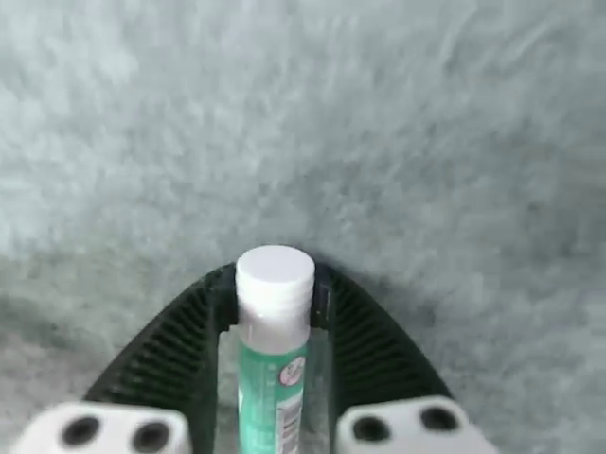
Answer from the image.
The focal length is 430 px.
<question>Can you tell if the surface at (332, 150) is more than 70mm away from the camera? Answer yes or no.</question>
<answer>yes</answer>
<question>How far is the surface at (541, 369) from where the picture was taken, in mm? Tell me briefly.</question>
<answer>Close to 128mm.</answer>
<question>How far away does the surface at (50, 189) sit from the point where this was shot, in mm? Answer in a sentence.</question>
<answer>It's 121mm away.</answer>
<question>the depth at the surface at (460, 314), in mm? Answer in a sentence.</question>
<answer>I'd say 123mm.</answer>
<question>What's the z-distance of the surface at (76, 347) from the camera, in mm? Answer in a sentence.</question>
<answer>It's about 144mm away.</answer>
